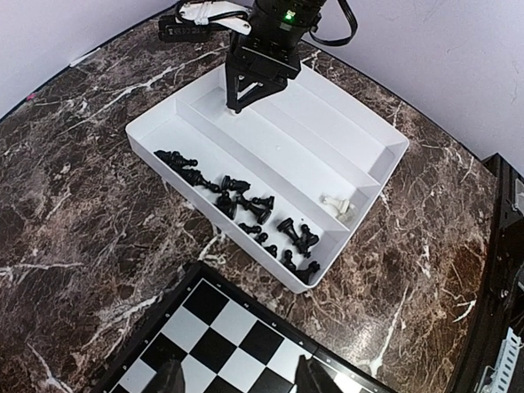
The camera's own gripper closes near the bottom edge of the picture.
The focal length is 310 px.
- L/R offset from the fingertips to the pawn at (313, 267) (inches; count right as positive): 3
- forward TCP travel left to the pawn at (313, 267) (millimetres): 192
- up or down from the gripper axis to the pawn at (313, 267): down
